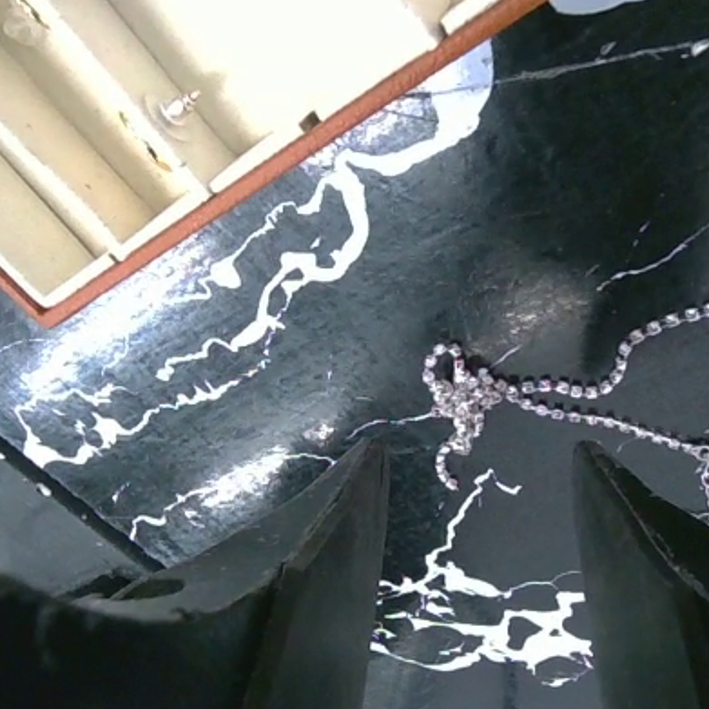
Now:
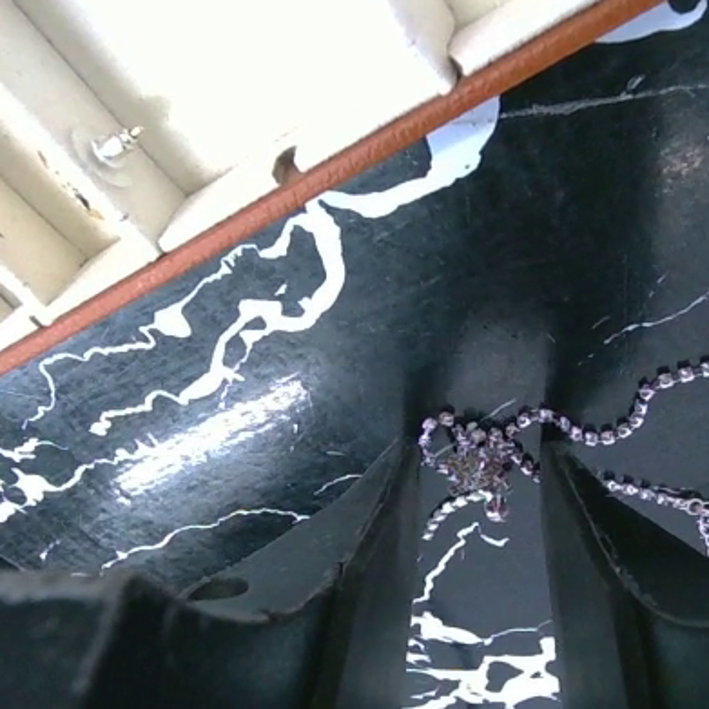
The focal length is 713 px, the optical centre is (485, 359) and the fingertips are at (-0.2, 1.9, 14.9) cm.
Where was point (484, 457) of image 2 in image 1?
[494, 402]
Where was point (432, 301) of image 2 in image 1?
[443, 252]
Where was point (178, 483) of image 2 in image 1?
[229, 428]
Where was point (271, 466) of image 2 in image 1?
[307, 412]
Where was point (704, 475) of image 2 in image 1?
[698, 423]
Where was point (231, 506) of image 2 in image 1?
[274, 452]
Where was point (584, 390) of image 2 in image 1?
[581, 336]
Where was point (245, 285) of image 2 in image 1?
[285, 239]
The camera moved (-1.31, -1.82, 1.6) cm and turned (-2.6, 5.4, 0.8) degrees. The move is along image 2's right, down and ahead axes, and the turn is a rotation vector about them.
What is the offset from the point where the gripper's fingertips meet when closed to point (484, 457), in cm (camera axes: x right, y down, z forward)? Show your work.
Same point in image 1: (494, 402)
Lens distortion: small
With the camera's turn undone = (494, 402) rotated by (2.6, -5.4, -0.8) degrees = (427, 370)
Shift in y = 370 - 457 = -87 px
Pixels from centre = 370 - 359 = 11 px
Depth = (focal length · move down - pixels from centre · move ahead) / shift = (713 · (-1.82) - 11 · 1.6) / (-87) = (-1297.66 - 17.6) / (-87) = -1315.26 / (-87) = 15.1 cm
Right of the camera = (x - centre x) · depth / focal length = (484 - 485) · 15.1 / 713 = 0.0 cm
Down from the camera = (y - centre y) · depth / focal length = (457 - 359) · 15.1 / 713 = 2.1 cm
From the fingertips = (right, down, depth) - fingertips = (0.0, 2.1, 15.1) - (-0.2, 1.9, 14.9) = (0.2, 0.2, 0.2) cm
Would the fingertips close on that exact spot? yes
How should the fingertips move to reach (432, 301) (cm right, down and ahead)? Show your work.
Same point in image 1: (443, 252)
Lens distortion: small
With the camera's turn undone = (443, 252) rotated by (2.6, -5.4, -0.8) degrees = (373, 218)
Shift in y = 218 - 301 = -83 px
Pixels from centre = 218 - 359 = -141 px
Depth = (focal length · move down - pixels from centre · move ahead) / shift = (713 · (-1.82) - (-141) · 1.6) / (-83) = (-1297.66 - (-225.6)) / (-83) = -1072.06 / (-83) = 12.9 cm
Right of the camera = (x - centre x) · depth / focal length = (432 - 485) · 12.9 / 713 = -1.0 cm
Down from the camera = (y - centre y) · depth / focal length = (301 - 359) · 12.9 / 713 = -1.0 cm
From the fingertips = (right, down, depth) - fingertips = (-1.0, -1.0, 12.9) - (-0.2, 1.9, 14.9) = (-0.8, -2.9, -2.0) cm
Would the fingertips close on that exact spot? no
